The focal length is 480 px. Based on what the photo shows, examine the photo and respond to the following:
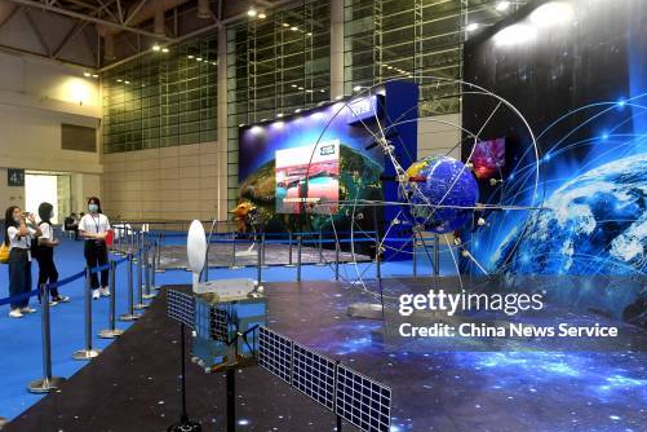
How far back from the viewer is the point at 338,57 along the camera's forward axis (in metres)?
20.3

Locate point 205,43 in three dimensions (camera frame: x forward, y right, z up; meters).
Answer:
(26.64, -6.46, 9.46)

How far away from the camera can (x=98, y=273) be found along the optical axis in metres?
9.33

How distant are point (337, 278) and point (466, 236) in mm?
2970

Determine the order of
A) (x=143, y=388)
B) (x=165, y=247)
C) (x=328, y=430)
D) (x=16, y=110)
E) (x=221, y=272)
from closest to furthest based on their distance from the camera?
(x=328, y=430), (x=143, y=388), (x=221, y=272), (x=165, y=247), (x=16, y=110)

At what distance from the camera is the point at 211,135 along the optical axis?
26.8 m

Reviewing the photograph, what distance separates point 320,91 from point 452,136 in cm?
682

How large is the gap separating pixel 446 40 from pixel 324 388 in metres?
18.3

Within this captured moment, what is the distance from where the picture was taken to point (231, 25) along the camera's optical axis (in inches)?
991

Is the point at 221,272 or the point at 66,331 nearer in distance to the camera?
the point at 66,331

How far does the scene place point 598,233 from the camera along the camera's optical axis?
265 inches

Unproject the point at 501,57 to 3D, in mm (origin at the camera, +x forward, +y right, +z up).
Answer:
(9381, 3397, 3014)

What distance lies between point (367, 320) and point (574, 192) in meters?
3.62

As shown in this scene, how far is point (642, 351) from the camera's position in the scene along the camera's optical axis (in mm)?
5517

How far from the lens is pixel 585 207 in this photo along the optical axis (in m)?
7.02

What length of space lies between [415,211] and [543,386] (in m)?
2.07

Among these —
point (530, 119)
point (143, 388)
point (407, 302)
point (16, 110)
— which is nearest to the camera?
point (143, 388)

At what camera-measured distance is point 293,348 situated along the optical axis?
7.64 feet

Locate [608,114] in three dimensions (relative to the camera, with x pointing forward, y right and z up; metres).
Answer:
(6.74, 3.90, 1.38)

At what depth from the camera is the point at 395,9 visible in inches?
757

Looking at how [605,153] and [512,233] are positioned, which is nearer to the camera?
[605,153]

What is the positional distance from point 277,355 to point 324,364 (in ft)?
1.39

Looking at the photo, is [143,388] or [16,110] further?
[16,110]
